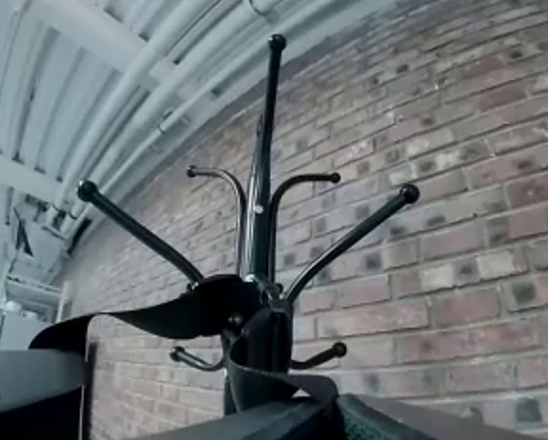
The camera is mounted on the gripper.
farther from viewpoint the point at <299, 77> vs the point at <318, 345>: The point at <299, 77>.
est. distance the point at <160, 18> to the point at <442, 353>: 187.0 cm.
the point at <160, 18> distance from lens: 138.9 cm.
